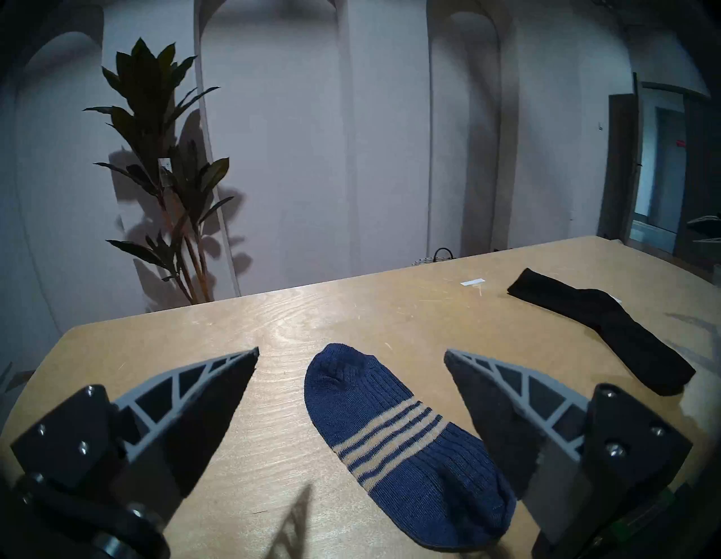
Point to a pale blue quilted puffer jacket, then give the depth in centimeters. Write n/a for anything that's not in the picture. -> n/a
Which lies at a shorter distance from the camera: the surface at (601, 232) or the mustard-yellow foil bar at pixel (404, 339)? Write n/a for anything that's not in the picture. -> n/a
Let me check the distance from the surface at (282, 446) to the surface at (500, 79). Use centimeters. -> Roughly 262 cm.
